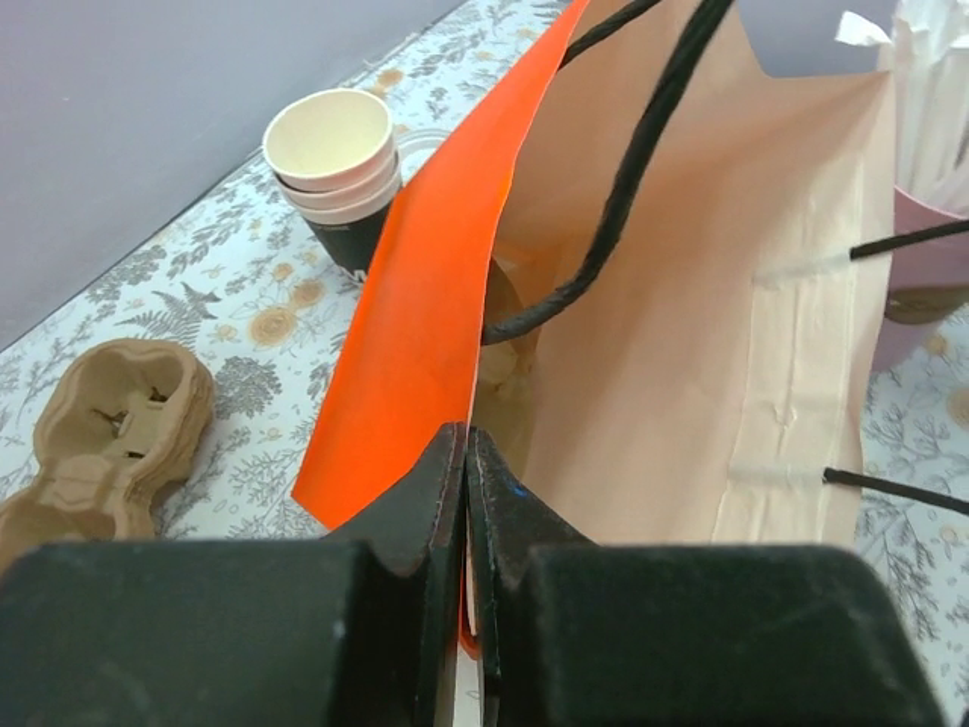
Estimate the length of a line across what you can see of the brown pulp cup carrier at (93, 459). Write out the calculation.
True size: about 9.6 cm
Opposite edges: (34, 433), (161, 490)
Size in pixels = sqrt((161 - 34)^2 + (490 - 433)^2) = 139 px
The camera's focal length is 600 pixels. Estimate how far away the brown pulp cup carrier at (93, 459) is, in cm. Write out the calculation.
Distance = focal length * true size / size in pixels = 600 * 9.6 / 139 = 41.4 cm
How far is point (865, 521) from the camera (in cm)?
37.4
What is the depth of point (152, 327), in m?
0.519
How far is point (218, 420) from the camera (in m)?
0.466
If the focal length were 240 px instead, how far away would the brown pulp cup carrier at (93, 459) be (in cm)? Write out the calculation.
Distance = focal length * true size / size in pixels = 240 * 9.6 / 139 = 16.6 cm
